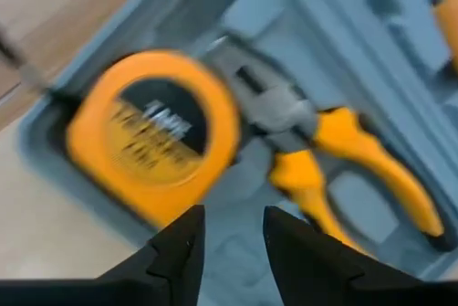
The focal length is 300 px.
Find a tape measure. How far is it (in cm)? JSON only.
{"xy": [152, 131], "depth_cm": 11.0}
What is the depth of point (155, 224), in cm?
11.5
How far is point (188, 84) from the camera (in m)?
0.109
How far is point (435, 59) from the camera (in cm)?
13.8
